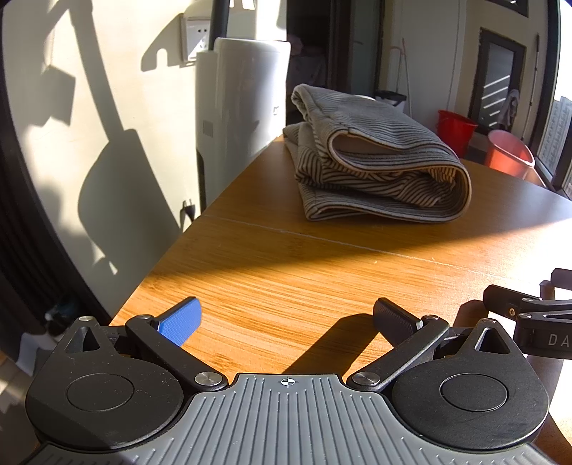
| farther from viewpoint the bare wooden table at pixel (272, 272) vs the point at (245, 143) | the point at (245, 143) |
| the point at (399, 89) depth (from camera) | 75.4 in |
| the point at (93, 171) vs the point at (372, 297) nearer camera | the point at (372, 297) |
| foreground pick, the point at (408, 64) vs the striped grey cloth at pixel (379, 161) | the striped grey cloth at pixel (379, 161) |
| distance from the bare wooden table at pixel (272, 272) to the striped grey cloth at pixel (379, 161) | 4.5 in |
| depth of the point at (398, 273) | 6.8 in |
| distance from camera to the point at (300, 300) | 6.1 in |
